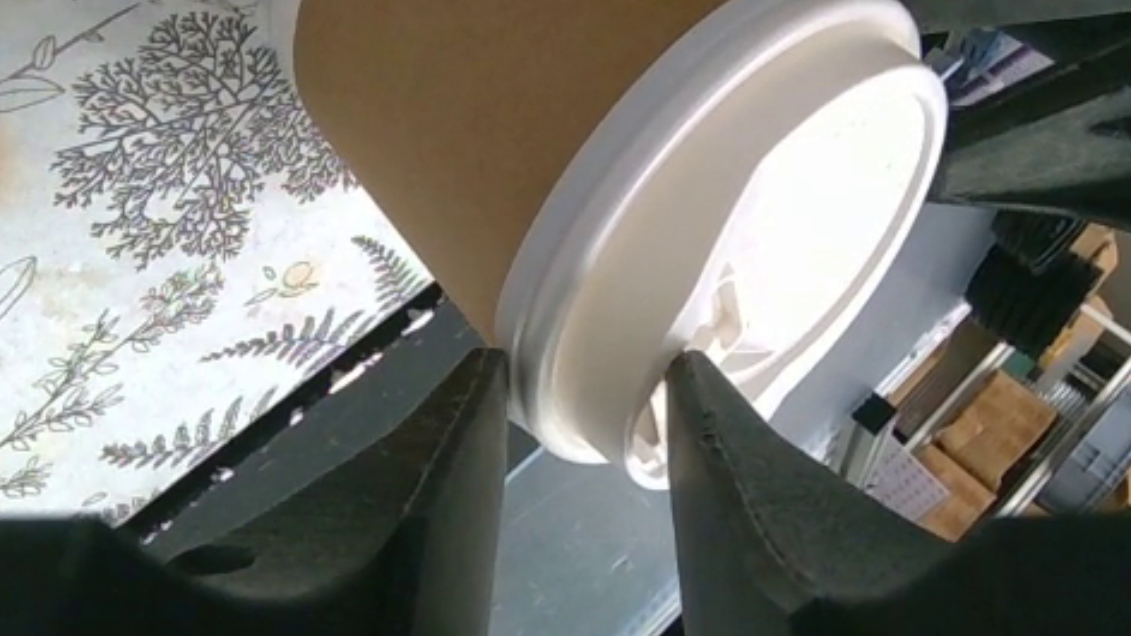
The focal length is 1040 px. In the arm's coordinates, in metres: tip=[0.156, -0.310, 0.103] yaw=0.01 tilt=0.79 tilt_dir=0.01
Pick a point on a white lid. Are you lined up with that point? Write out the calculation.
White lid: pixel (731, 205)
Going straight down, the gripper lands at: (416, 209)
Error right in the image ≈ 0.017 m
Error up in the image ≈ 0.026 m
Image right, in the arm's axes = (cos(yaw), sin(yaw)) = (cos(0.01), sin(0.01)) = (1.000, 0.010)
Image up, in the arm's axes = (-sin(yaw), cos(yaw)) = (-0.010, 1.000)
Move = error right × image right + error up × image up = 0.017 × (1.000, 0.010) + 0.026 × (-0.010, 1.000) = (0.017, 0.026) m
New position = tip + move = (0.156, -0.310) + (0.017, 0.026) = (0.173, -0.284) m
Length of the move = √(0.017² + 0.026²) = 0.031 m
Lined up (within 0.02 m)? 0.031 ≥ 0.02, so no
